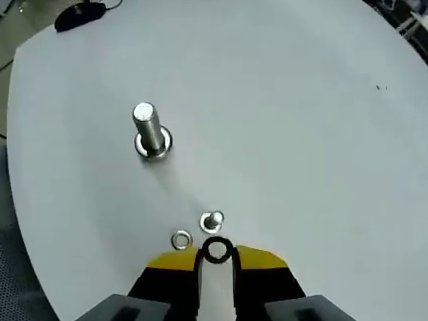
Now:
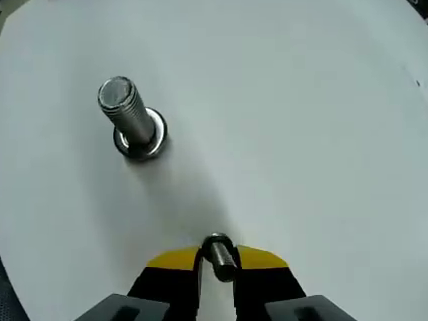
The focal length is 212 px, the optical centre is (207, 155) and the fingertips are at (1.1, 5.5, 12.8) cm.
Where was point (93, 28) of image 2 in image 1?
[104, 62]
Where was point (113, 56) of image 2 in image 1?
[125, 86]
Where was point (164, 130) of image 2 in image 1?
[170, 140]
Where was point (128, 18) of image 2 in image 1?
[132, 55]
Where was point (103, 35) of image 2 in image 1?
[114, 69]
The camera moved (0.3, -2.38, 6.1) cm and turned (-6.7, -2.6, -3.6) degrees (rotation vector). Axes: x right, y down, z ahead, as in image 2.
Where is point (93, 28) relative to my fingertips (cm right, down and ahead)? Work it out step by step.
Match in image 1: (104, 62)
Lens distortion: too large to triangulate
Estimated depth ≈ 17.8 cm
Right of the camera ≈ -12.7 cm
Down from the camera ≈ -14.0 cm
Offset = (right, down, depth) − fingertips = (-12.7, -14.0, 17.8) − (1.1, 5.5, 12.8) = (-13.8, -19.5, 5.0) cm
If I closed now, would that point be between the fingertips? no
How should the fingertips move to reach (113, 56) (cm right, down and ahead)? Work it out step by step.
Match in image 1: (125, 86)
Lens distortion: too large to triangulate
Estimated depth ≈ 16.7 cm
Right of the camera ≈ -8.8 cm
Down from the camera ≈ -9.1 cm
Offset = (right, down, depth) − fingertips = (-8.8, -9.1, 16.7) − (1.1, 5.5, 12.8) = (-9.9, -14.6, 3.9) cm
If I closed now, would that point be between the fingertips? no
